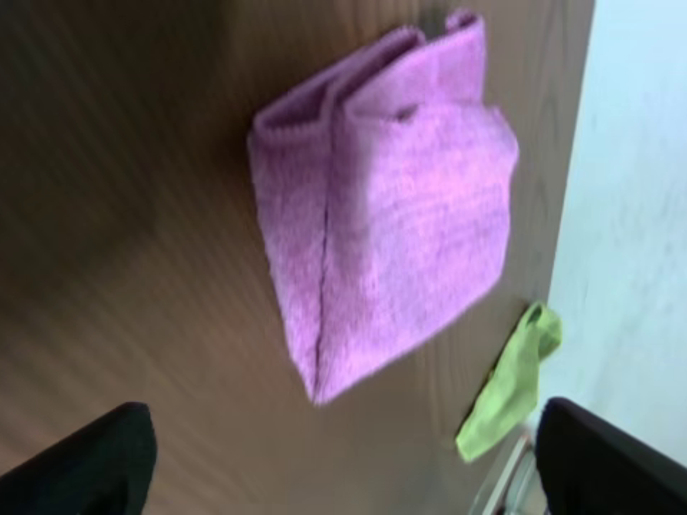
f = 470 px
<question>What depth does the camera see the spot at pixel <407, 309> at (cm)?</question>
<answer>21.8cm or so.</answer>
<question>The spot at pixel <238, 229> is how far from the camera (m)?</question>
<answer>Depth: 0.172m.</answer>
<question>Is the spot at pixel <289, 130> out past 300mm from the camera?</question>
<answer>No</answer>
